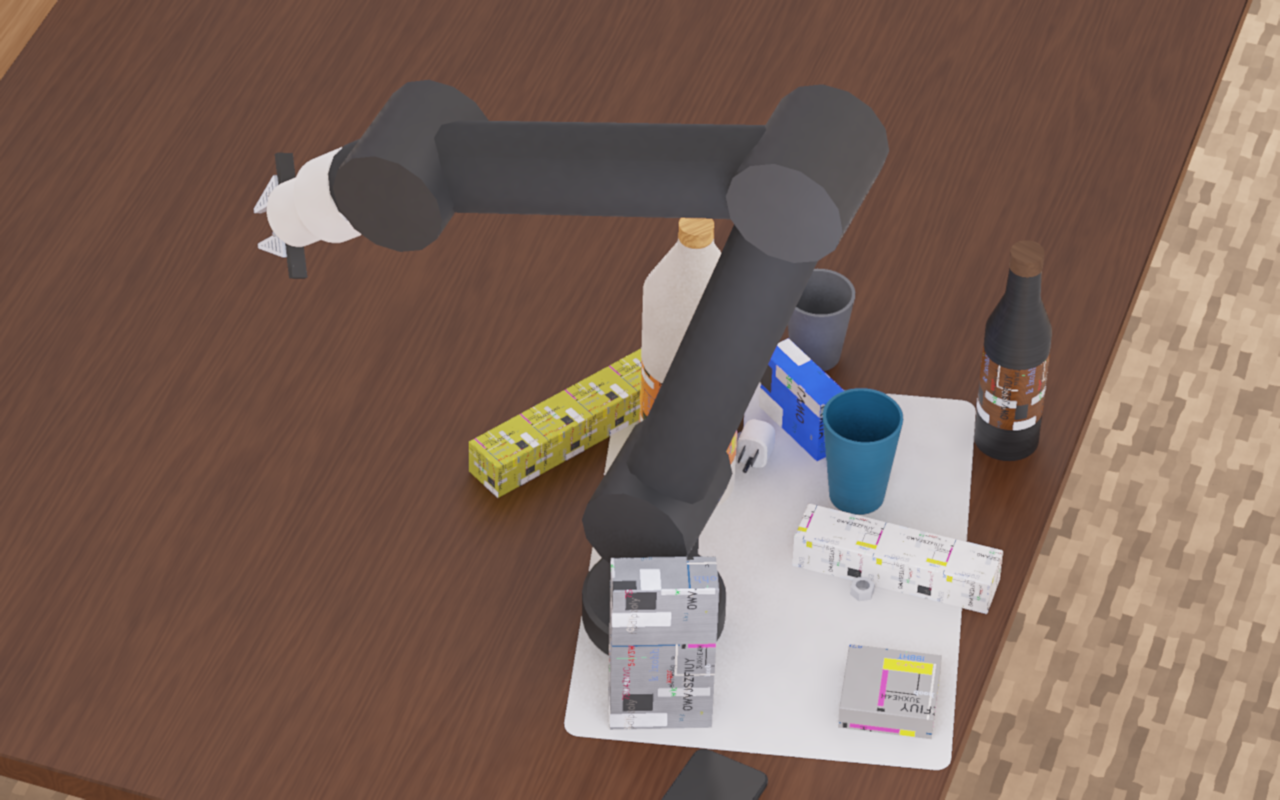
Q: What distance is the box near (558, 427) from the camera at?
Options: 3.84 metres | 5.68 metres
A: 3.84 metres
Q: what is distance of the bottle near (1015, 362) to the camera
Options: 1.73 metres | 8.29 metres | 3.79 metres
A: 3.79 metres
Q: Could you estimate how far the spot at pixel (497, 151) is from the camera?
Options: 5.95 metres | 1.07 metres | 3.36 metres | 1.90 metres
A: 3.36 metres
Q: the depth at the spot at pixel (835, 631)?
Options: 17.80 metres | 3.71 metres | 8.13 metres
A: 3.71 metres
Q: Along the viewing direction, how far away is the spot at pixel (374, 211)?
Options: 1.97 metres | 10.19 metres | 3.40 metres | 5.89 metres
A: 3.40 metres
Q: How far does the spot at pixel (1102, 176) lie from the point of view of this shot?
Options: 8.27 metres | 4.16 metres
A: 4.16 metres
